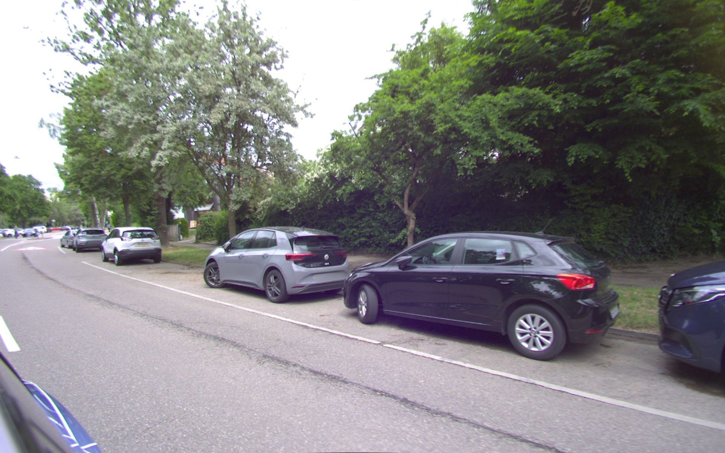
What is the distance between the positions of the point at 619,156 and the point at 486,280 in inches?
247

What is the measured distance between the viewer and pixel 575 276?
13.2 feet

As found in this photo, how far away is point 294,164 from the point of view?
13674 mm

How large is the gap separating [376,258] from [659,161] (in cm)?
903

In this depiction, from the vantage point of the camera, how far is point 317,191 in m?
14.9

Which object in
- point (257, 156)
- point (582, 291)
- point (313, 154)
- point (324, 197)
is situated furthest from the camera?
point (313, 154)

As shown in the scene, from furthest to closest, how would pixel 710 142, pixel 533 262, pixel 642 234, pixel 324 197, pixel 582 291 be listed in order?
pixel 324 197
pixel 642 234
pixel 710 142
pixel 533 262
pixel 582 291

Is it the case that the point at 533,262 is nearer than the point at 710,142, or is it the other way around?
the point at 533,262

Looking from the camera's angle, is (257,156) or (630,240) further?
(257,156)

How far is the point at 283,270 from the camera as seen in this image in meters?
7.46

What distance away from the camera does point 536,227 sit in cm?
1058

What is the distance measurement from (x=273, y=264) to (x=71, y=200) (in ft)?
181

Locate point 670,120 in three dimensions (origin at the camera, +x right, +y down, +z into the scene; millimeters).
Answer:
(6556, -2125, 7871)

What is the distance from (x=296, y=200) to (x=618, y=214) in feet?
42.1

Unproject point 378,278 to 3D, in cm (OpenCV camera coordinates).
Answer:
(54, 132, 955)

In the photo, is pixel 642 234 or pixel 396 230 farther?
pixel 396 230

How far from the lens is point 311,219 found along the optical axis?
57.0 feet

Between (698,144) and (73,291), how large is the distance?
49.9 feet

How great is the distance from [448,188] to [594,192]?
4.06 meters

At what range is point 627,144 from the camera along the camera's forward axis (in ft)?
28.1

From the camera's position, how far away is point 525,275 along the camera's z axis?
4.42 metres

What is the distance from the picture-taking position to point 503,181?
10.6 meters

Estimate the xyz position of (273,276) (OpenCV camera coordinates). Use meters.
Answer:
(-1.70, 1.01, 7.70)
